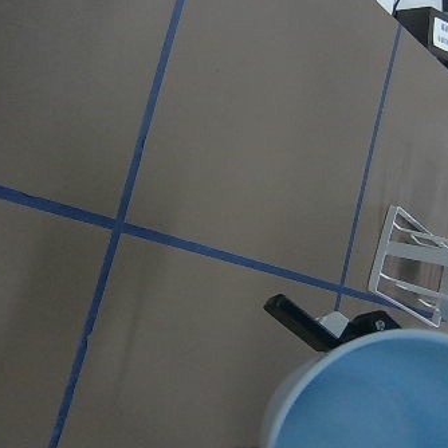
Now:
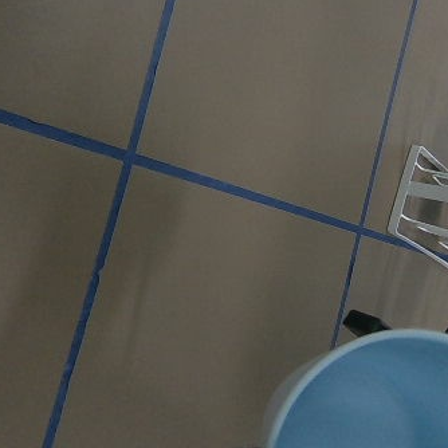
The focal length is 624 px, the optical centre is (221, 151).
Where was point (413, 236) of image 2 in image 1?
[393, 294]
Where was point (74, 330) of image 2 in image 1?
[63, 395]
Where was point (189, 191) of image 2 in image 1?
[175, 256]
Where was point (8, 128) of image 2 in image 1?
[5, 202]
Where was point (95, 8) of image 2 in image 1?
[88, 88]
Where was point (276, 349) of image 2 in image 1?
[260, 409]
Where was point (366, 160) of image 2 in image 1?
[346, 221]
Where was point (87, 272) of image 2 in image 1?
[76, 338]
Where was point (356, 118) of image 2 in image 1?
[335, 182]
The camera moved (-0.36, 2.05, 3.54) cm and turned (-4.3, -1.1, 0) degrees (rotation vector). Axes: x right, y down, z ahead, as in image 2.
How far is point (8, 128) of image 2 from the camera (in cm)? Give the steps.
Match in image 1: (5, 202)
Lens distortion: small
Without the rotation = (5, 202) rotated by (4.3, 1.1, 0) degrees = (19, 155)
Disparity in y = 155 − 128 = 27 px
Pixels from centre = 155 − 151 = 4 px
Depth = (focal length × move down − pixels from centre × move ahead) ÷ disparity = (624 × 2.05 − 4 × 3.54) ÷ 27 = (1279.2 − 14.16) ÷ 27 = 1265.04 ÷ 27 = 46.9 cm
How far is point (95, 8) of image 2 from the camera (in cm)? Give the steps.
Match in image 1: (88, 88)
Lens distortion: small
Without the rotation = (88, 88) rotated by (4.3, 1.1, 0) degrees = (99, 41)
Disparity in y = 41 − 8 = 33 px
Pixels from centre = 41 − 151 = -110 px
Depth = (focal length × move down − pixels from centre × move ahead) ÷ disparity = (624 × 2.05 − (-110) × 3.54) ÷ 33 = (1279.2 − (-389.4)) ÷ 33 = 1668.6 ÷ 33 = 50.6 cm
